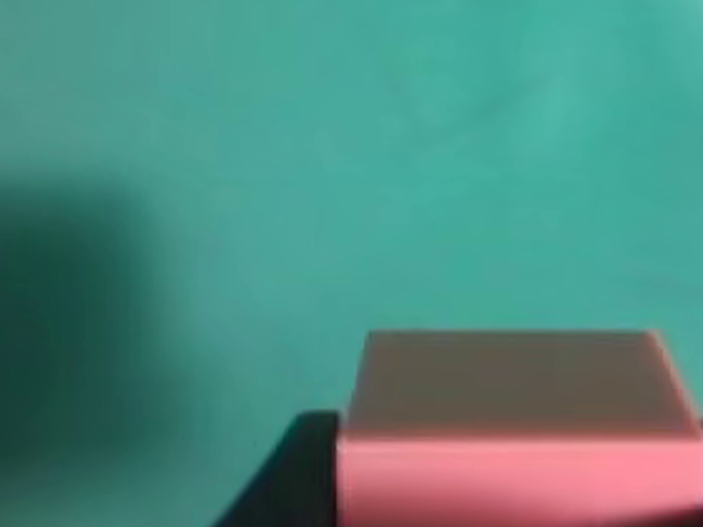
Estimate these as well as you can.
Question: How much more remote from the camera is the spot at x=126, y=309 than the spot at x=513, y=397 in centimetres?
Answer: 14.3 centimeters

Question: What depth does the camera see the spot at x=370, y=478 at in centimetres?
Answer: 10.2 centimeters

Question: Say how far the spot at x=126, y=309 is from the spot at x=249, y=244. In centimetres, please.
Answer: 2.9 centimeters

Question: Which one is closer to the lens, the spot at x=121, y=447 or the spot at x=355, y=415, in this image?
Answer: the spot at x=355, y=415

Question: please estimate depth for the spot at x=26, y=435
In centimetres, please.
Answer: 26.6 centimeters

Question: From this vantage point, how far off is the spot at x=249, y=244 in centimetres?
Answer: 24.3 centimeters

